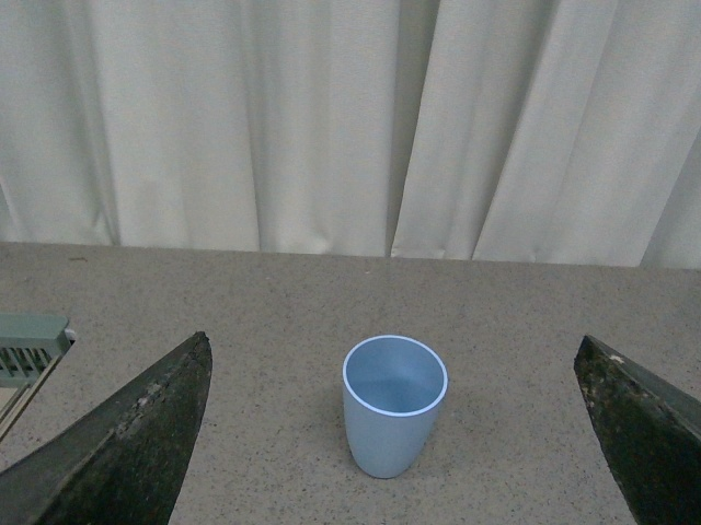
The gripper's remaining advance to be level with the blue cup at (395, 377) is 8.0 in.
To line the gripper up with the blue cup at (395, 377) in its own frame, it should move 1.2 in to the right and 8.0 in down.
